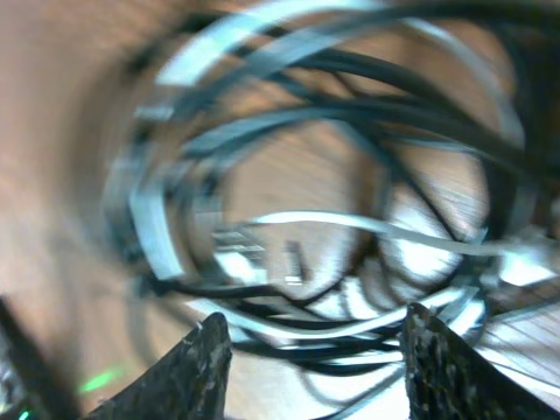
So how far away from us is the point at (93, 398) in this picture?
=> About 394 millimetres.
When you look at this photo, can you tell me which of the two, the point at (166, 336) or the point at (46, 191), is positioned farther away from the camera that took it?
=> The point at (46, 191).
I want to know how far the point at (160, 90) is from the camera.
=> About 257 millimetres.
